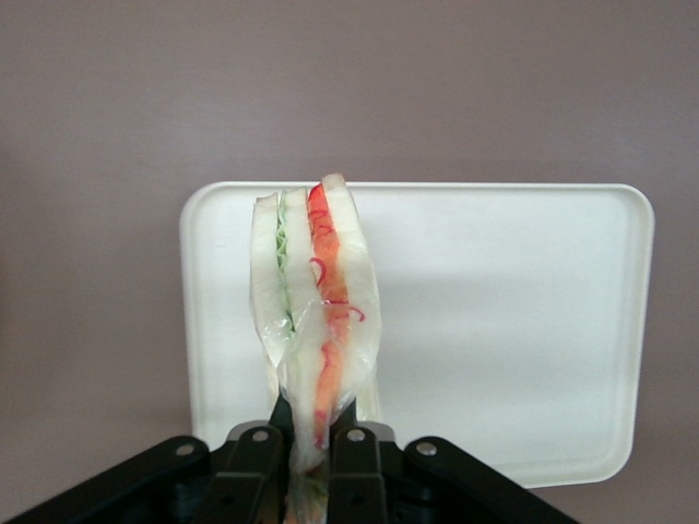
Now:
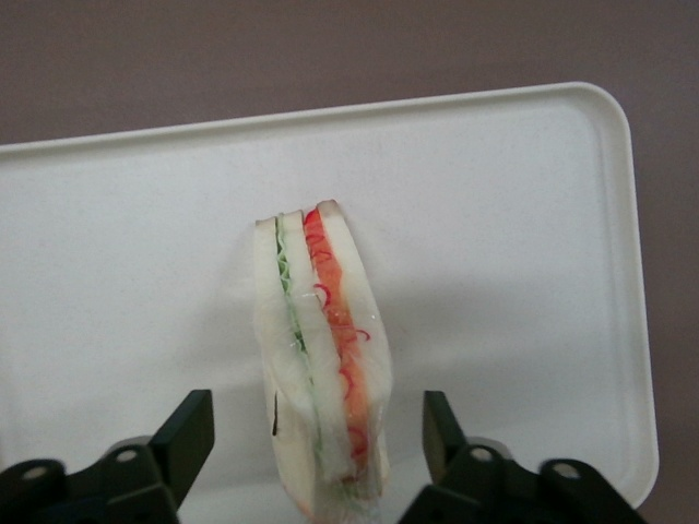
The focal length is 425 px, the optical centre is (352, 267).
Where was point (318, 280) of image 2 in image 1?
moved
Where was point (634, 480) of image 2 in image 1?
[611, 460]
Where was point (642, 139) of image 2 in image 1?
[663, 227]
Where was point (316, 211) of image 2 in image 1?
moved
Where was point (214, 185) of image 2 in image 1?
[372, 222]
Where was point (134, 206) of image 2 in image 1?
hidden
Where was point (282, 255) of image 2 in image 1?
moved
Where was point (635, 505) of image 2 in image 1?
[611, 476]
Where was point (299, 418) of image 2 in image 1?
moved
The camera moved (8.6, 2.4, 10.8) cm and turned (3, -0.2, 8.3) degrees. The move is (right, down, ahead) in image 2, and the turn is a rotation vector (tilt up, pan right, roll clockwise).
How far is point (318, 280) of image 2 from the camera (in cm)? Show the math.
Match in image 1: it moved, so can't triangulate
Depth ≈ 18.5 cm
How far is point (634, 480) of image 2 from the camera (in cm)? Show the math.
Match in image 1: (611, 460)
Lens distortion: small
Corrected for the turn = (611, 460) rotated by (-3, 0.2, -8.3) degrees = (647, 447)
Disparity in y = 447 - 480 = -33 px
Pixels from centre = 447 - 267 = 180 px
Depth = (focal length * move down - pixels from centre * move ahead) / disparity = (425 * 2.4 - 180 * 10.8) / (-33) = (1020 - 1944) / (-33) = -924 / (-33) = 28.0 cm
